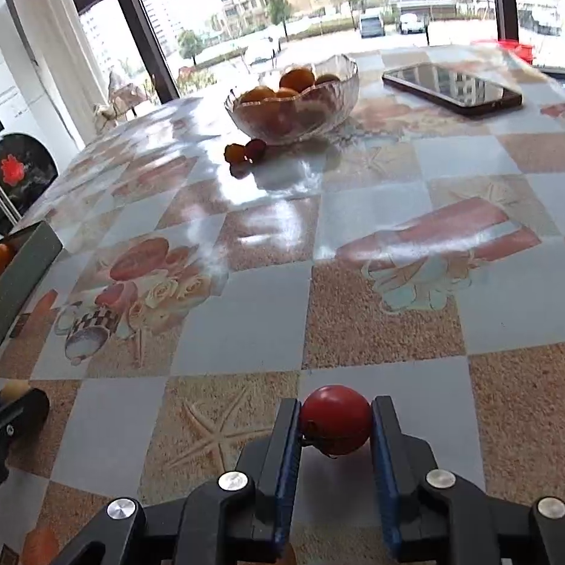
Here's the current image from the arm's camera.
If the phone were slid sideways to the farther side edge of the photo, which edge would it reach, left or right?
Answer: Left
With fake shallow focus locked on the nearest part of the scene, which of the phone or the red fruit near (334, 416) would look crisper?
Answer: The red fruit
Is a rightward move in the image the correct choice for getting from the red fruit near (334, 416) to the phone?
Answer: Yes
Would the phone need a longer hook than the red fruit near (334, 416) to pull it in to the camera?
Answer: Yes
